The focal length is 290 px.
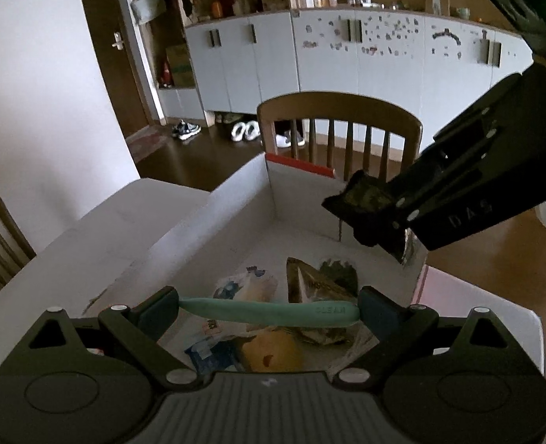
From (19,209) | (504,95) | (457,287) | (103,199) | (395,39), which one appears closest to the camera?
(504,95)

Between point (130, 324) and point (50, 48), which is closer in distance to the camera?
point (130, 324)

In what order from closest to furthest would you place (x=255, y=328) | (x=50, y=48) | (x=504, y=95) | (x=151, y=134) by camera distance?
(x=504, y=95)
(x=255, y=328)
(x=50, y=48)
(x=151, y=134)

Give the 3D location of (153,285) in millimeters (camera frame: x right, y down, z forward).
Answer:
(-111, 59, 256)

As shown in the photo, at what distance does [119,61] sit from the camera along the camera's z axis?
2.254 m

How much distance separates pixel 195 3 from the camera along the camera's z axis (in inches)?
74.07

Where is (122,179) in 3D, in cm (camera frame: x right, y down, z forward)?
(-67.3, -18.9, 119.9)

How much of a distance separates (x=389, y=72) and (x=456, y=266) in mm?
1106

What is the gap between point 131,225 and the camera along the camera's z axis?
1.481 ft

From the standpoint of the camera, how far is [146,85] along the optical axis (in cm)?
250.0

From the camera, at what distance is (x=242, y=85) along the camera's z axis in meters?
2.056

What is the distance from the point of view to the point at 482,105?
14.1 cm

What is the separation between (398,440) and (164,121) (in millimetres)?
3131

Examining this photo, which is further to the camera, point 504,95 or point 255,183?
point 255,183

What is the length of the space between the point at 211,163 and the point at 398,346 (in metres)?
2.109

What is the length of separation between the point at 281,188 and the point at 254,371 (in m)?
0.220

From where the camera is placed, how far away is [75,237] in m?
0.448

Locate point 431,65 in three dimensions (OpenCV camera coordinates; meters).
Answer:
(0.873, -0.855, 1.287)

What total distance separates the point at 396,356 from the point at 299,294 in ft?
0.637

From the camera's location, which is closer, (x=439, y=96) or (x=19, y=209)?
(x=19, y=209)

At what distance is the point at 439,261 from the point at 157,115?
2.761m

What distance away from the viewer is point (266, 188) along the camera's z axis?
0.370 meters

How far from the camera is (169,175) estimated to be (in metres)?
2.034
